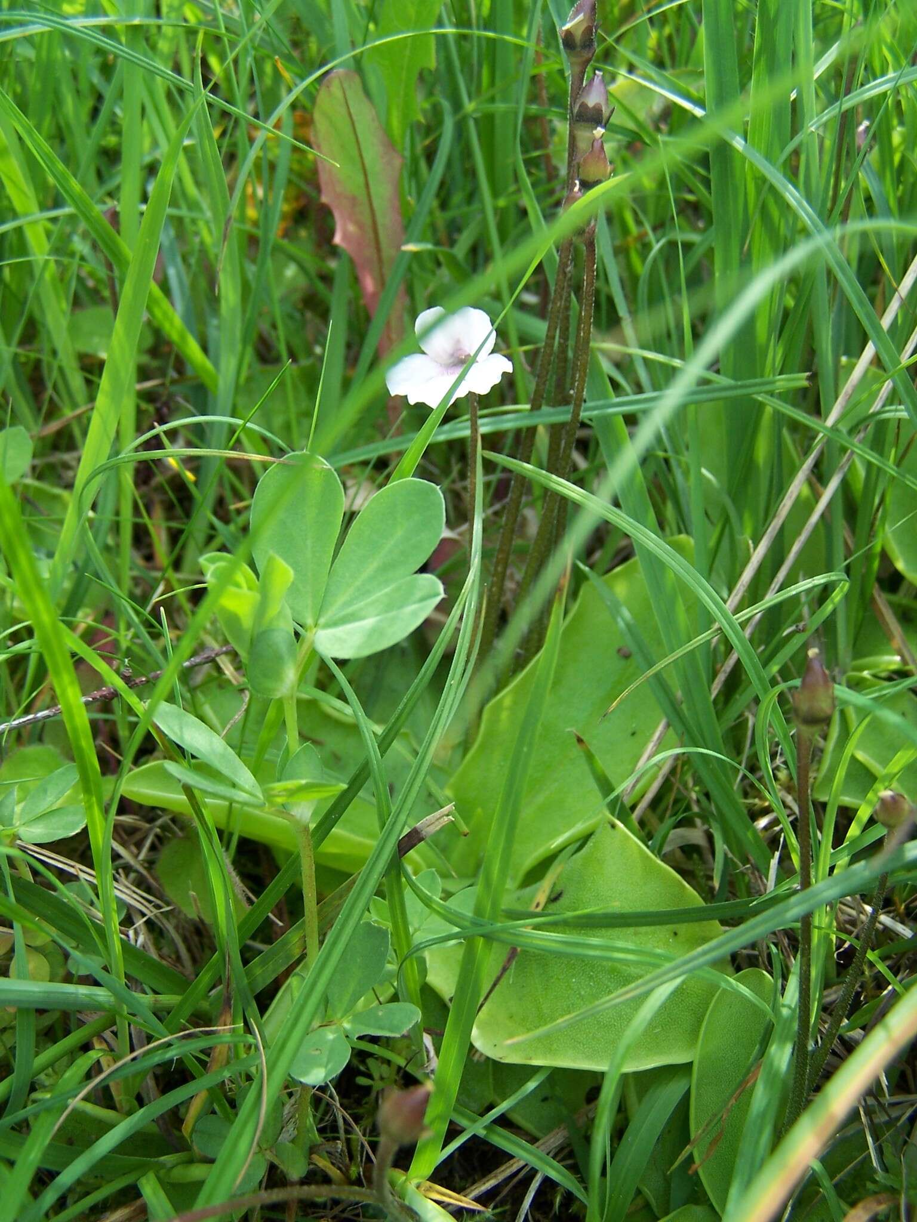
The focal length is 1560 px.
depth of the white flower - 0.23 m.
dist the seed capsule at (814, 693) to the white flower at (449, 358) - 0.09 m.
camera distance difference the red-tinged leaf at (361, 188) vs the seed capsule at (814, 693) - 0.11 m.
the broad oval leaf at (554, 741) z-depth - 0.24 m.
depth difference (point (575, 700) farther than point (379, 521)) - 0.05 m.
